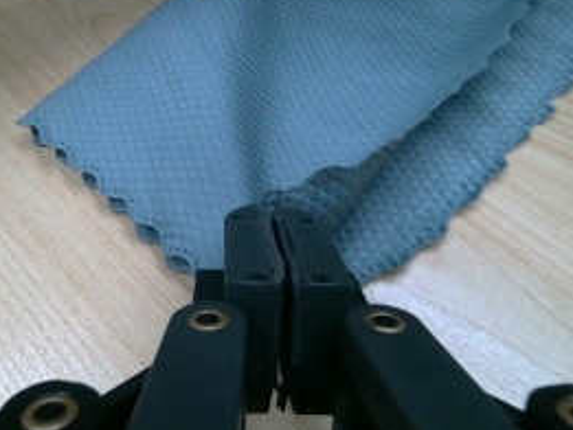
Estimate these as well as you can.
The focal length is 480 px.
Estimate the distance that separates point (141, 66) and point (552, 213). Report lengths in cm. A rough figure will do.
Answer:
12 cm
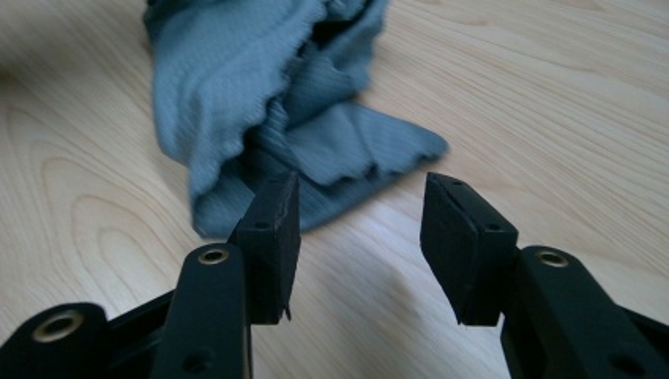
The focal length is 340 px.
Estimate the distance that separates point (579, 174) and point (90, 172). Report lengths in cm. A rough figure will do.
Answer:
21 cm
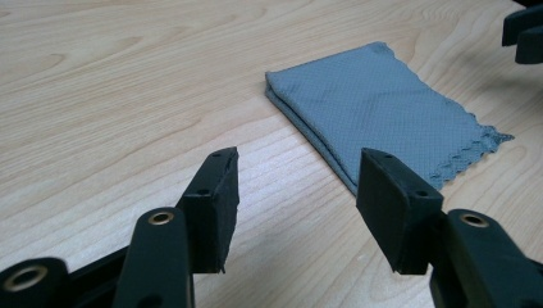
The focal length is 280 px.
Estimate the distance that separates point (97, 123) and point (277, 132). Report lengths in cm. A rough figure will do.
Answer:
10 cm
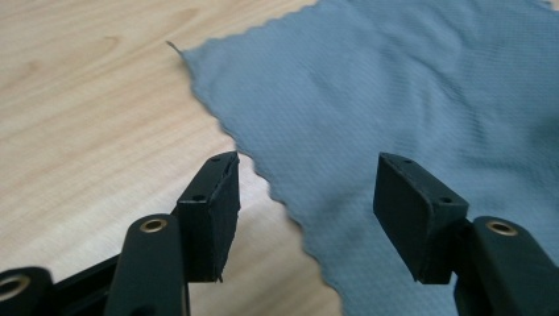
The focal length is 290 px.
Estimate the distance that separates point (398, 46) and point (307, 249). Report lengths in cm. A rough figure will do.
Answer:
14 cm
